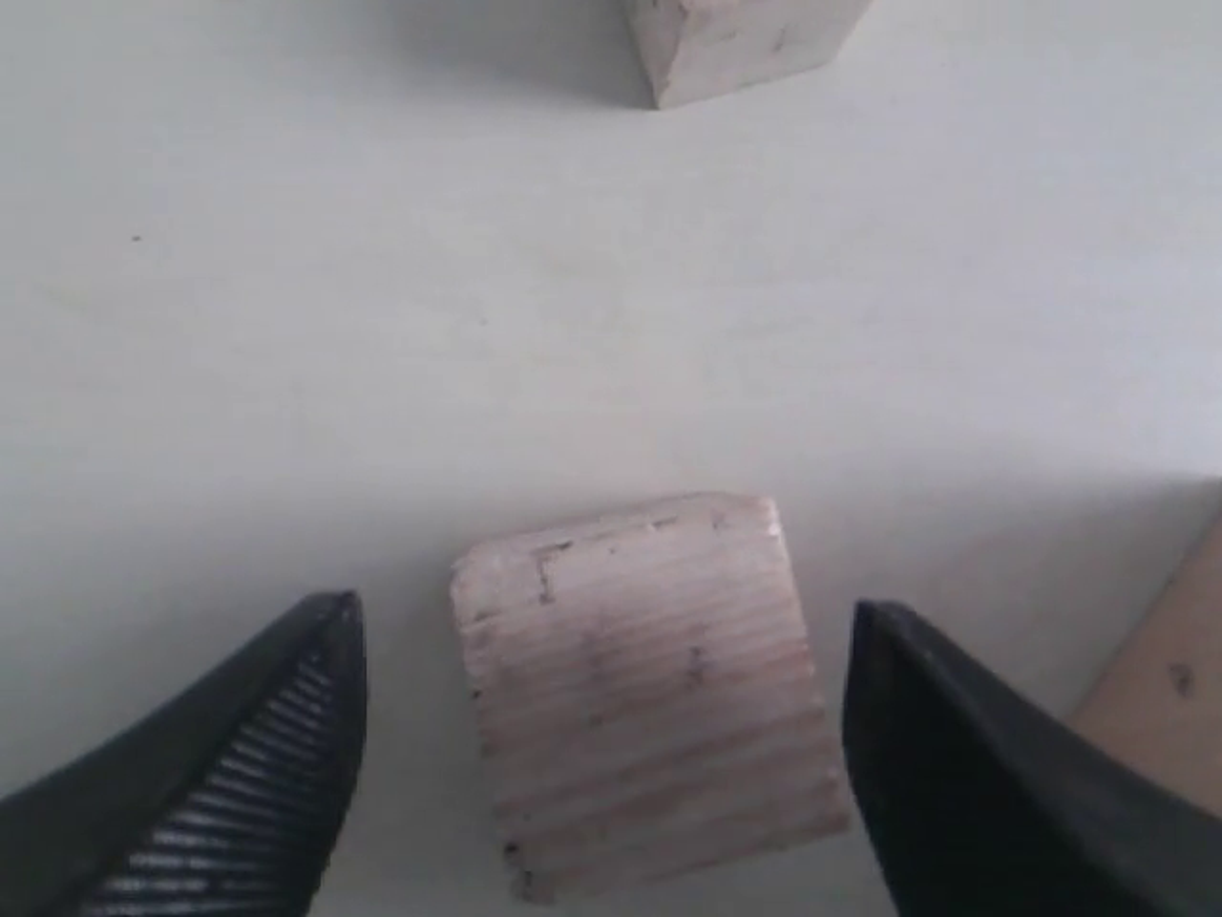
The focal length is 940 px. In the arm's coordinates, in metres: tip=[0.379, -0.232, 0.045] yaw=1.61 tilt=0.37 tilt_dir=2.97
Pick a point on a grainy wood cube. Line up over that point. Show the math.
Grainy wood cube: at (652, 688)
Where the gripper would land: (609, 633)
Offset right in the image ≈ 0.006 m
Offset up in the image ≈ -0.008 m
Image right, in the arm's axes = (cos(yaw), sin(yaw)) = (cos(1.61), sin(1.61)) = (-0.039, 0.999)
Image up, in the arm's axes = (-sin(yaw), cos(yaw)) = (-0.999, -0.039)
Move = offset right × image right + offset up × image up = 0.006 × (-0.039, 0.999) + (-0.008) × (-0.999, -0.039) = (0.008, 0.006) m
Target = tip + move = (0.379, -0.232) + (0.008, 0.006) = (0.387, -0.226) m
Distance to move = √(0.008² + 0.006²) = 0.010 m
Lined up before the move (within 0.02 m)? 0.010 < 0.02, so yes
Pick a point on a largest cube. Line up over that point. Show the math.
Largest cube: at (743, 39)
Where the gripper would land: (609, 633)
Offset right in the image ≈ 0.027 m
Offset up in the image ≈ 0.100 m
Image right, in the arm's axes = (cos(yaw), sin(yaw)) = (cos(1.61), sin(1.61)) = (-0.039, 0.999)
Image up, in the arm's axes = (-sin(yaw), cos(yaw)) = (-0.999, -0.039)
Move = offset right × image right + offset up × image up = 0.027 × (-0.039, 0.999) + 0.100 × (-0.999, -0.039) = (-0.101, 0.023) m
Target = tip + move = (0.379, -0.232) + (-0.101, 0.023) = (0.278, -0.209) m
Distance to move = √((-0.101)² + 0.023²) = 0.104 m
Lined up before the move (within 0.02 m)? 0.104 ≥ 0.02, so no
